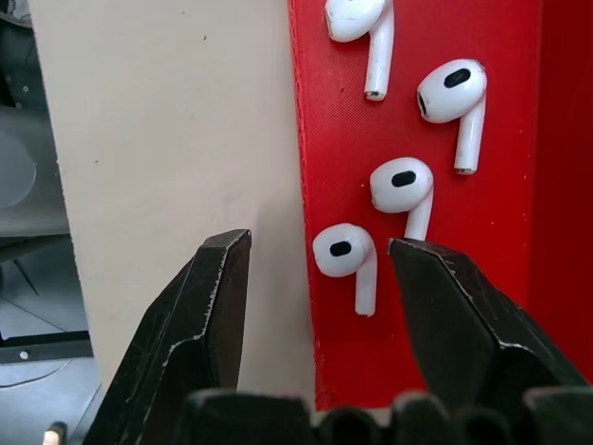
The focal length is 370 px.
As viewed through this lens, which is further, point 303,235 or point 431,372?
point 303,235

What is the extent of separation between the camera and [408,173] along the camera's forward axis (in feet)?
0.341

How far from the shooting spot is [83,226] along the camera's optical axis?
4.88 inches

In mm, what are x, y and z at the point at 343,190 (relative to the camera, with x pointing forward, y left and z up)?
(115, -15, 10)

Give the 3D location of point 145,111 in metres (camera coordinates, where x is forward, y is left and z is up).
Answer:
(0.118, 0.048, 0.036)

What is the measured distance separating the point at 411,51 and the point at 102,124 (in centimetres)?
9.9

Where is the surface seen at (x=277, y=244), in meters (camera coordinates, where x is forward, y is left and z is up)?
(0.121, 0.006, -0.007)

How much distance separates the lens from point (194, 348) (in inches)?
2.37

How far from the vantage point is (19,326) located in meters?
0.781

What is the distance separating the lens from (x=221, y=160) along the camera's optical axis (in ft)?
0.391

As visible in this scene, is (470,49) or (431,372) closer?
(431,372)

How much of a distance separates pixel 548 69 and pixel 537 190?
0.035m

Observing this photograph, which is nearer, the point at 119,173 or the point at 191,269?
the point at 191,269

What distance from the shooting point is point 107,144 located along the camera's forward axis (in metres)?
0.120

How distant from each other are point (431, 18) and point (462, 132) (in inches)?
1.32

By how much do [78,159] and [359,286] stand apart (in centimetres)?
9.9

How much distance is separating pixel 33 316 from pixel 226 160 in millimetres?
877

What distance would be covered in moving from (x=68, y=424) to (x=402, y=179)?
39.60 inches

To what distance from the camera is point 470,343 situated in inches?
2.58

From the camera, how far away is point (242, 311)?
9.8 centimetres

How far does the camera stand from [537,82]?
109 mm
